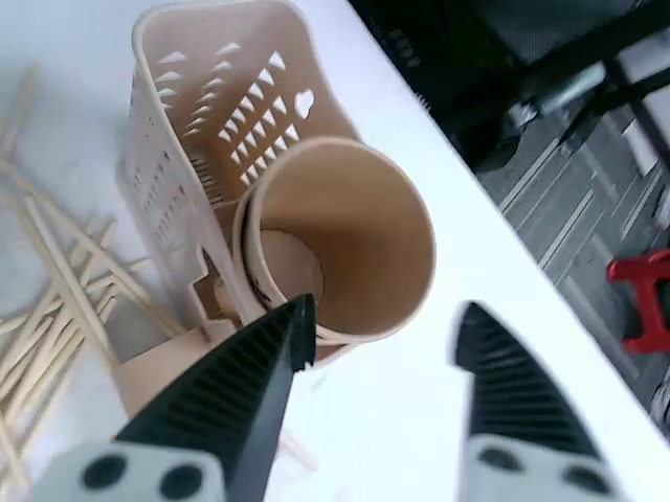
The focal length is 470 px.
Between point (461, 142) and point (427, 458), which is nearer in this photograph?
point (427, 458)

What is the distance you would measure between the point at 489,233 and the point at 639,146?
1.76 metres

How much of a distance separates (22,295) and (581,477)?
0.974ft

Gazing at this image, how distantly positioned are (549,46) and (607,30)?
0.252ft

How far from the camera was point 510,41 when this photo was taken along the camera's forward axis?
60.2cm

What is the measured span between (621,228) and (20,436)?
1.85 metres

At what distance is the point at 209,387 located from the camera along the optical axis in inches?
3.81

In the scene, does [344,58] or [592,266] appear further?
[592,266]

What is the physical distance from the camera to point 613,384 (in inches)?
19.53

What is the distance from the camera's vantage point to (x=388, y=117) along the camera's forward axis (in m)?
0.43

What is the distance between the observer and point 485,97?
2.189 ft

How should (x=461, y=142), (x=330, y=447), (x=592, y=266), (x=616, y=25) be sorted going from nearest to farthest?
(x=330, y=447)
(x=616, y=25)
(x=461, y=142)
(x=592, y=266)

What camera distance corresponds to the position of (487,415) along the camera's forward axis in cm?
8.9

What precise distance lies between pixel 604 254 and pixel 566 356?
4.334 ft

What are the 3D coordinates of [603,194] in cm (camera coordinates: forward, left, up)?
(167.7, -91.7, 20.4)

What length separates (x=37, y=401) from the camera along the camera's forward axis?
0.27 m

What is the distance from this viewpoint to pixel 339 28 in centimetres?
42.3

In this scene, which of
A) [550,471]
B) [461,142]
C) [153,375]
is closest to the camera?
[550,471]

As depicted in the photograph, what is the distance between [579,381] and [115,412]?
419mm

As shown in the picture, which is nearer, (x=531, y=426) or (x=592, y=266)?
(x=531, y=426)

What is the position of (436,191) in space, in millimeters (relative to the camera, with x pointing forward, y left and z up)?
(437, -85, 55)

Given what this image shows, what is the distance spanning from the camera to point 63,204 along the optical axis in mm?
290

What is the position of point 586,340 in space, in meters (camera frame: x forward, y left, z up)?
(0.490, -0.251, -0.092)
